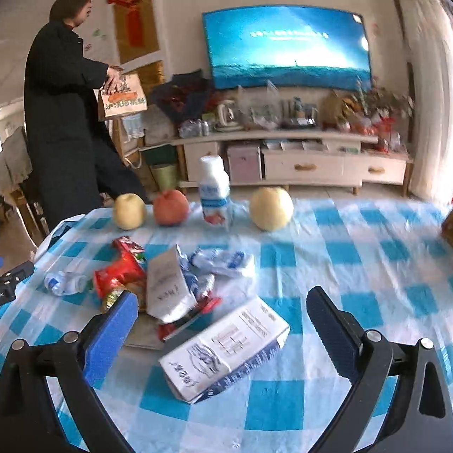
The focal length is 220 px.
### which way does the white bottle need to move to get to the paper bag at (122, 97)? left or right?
left

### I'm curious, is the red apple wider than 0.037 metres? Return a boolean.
true

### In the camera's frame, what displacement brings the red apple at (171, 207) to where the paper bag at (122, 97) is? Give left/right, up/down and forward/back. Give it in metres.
left: 0.282 metres / up: 0.468 metres / forward: 0.237 metres

